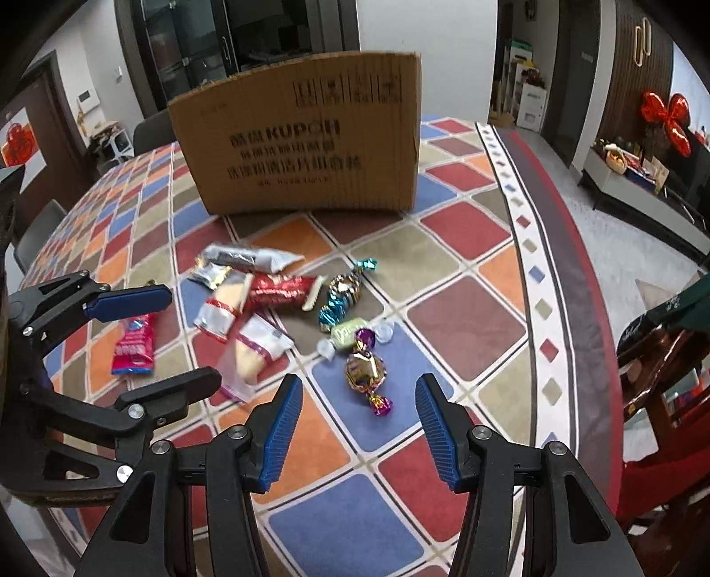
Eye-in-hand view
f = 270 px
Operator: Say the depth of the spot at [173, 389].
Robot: In this image, the depth of the spot at [173, 389] is roughly 9.5cm.
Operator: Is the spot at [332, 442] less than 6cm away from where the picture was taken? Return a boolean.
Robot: false
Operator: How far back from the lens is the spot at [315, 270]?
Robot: In camera coordinates, the spot at [315, 270] has a depth of 22.2cm.
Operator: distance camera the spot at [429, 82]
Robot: Relative to the camera, the spot at [429, 82] sits at a depth of 89.0cm.
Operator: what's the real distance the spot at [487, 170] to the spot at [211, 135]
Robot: The vector from the spot at [487, 170] to the spot at [211, 135] has a length of 33.1cm.
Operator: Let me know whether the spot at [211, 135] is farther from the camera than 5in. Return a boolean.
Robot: true
